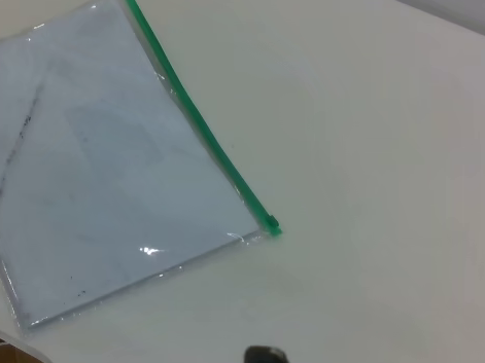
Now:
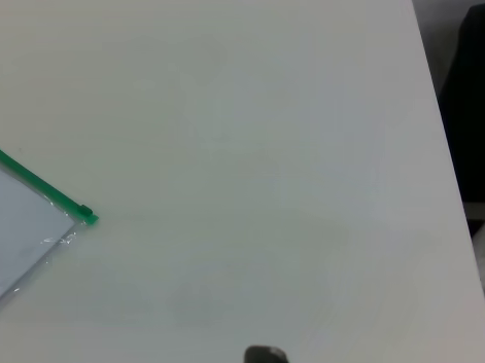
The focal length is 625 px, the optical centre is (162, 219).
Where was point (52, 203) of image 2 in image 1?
[245, 203]
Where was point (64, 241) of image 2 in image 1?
[244, 241]
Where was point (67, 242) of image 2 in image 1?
[246, 243]
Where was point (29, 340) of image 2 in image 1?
[182, 316]
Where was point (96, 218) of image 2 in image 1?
[279, 232]
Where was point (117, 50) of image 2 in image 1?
[356, 88]
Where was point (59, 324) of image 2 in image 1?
[213, 313]
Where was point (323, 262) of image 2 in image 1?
out of view
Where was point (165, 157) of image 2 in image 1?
[366, 202]
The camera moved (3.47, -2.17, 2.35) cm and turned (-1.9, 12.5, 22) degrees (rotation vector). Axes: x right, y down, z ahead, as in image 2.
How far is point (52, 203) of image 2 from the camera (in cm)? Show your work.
In image 1: (245, 203)
Lens distortion: small
With the camera's turn undone = (245, 203) rotated by (1.9, -12.5, -22) degrees = (95, 179)
Disparity in x = 95 - 52 = 43 px
Pixels from centre = 95 - 162 = -67 px
Depth = (focal length · move right - pixels from centre · move ahead) / disparity = (625 · 3.47 - (-67) · 2.35) / 43 = (2168.75 - (-157.45)) / 43 = 2326.2 / 43 = 54.1 cm
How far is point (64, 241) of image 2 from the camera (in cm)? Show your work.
In image 1: (244, 241)
Lens distortion: small
With the camera's turn undone = (244, 241) rotated by (1.9, -12.5, -22) degrees = (109, 214)
Disparity in x = 109 - 64 = 45 px
Pixels from centre = 109 - 162 = -53 px
Depth = (focal length · move right - pixels from centre · move ahead) / disparity = (625 · 3.47 - (-53) · 2.35) / 45 = (2168.75 - (-124.55)) / 45 = 2293.3 / 45 = 51.0 cm
